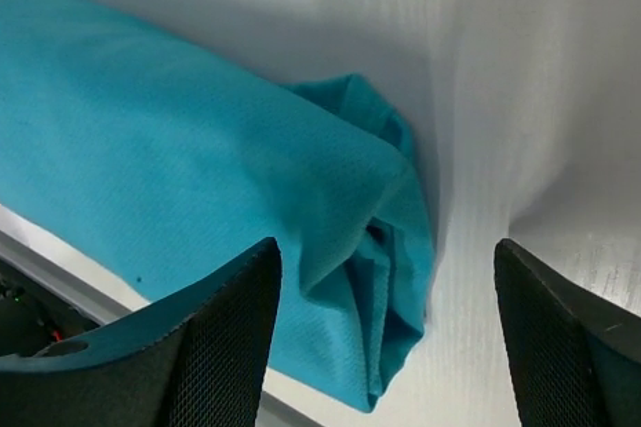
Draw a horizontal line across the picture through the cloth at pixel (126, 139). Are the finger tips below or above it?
below

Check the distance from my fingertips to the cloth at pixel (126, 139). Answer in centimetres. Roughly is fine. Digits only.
9

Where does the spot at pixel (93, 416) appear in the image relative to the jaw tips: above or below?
below

